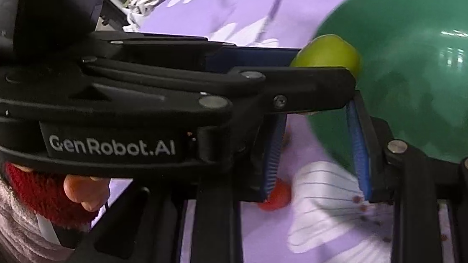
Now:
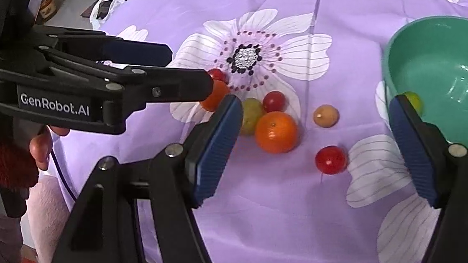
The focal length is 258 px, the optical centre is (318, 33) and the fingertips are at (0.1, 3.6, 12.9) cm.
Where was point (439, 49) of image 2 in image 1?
[416, 16]
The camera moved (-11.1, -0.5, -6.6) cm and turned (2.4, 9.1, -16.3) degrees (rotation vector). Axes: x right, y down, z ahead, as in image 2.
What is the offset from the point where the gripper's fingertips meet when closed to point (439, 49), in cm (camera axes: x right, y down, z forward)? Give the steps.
Match in image 1: (416, 16)
Lens distortion: too large to triangulate
Estimated depth ≈ 33.2 cm
Right of the camera ≈ 16.9 cm
Down from the camera ≈ 2.2 cm
Offset = (right, down, depth) - fingertips = (16.9, 2.2, 33.2) - (0.1, 3.6, 12.9) = (16.8, -1.4, 20.3) cm
If I closed now, would that point be between the fingertips? no
